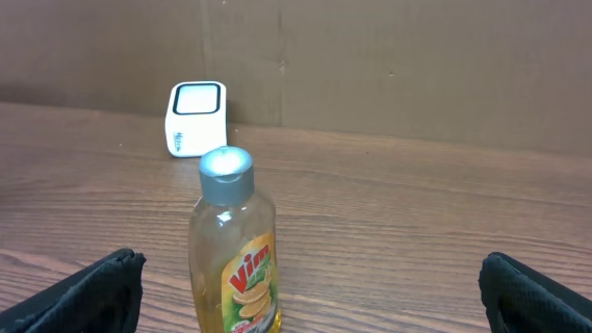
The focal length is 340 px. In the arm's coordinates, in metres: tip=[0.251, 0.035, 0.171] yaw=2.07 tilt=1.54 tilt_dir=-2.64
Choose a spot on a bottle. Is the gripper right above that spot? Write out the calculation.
Bottle: at (231, 228)
Going straight down, the gripper lands: below the image
Error right in the image ≈ -0.050 m
Error up in the image ≈ 0.085 m
Image right, in the arm's axes = (cos(yaw), sin(yaw)) = (cos(2.07), sin(2.07)) = (-0.479, 0.878)
Image up, in the arm's axes = (-sin(yaw), cos(yaw)) = (-0.878, -0.479)
Move = error right × image right + error up × image up = -0.050 × (-0.479, 0.878) + 0.085 × (-0.878, -0.479) = (-0.051, -0.085) m
New position = tip + move = (0.251, 0.035) + (-0.051, -0.085) = (0.200, -0.050) m
Distance to move = √((-0.051)² + (-0.085)²) = 0.099 m
Lined up (within 0.02 m)? 0.099 ≥ 0.02, so no
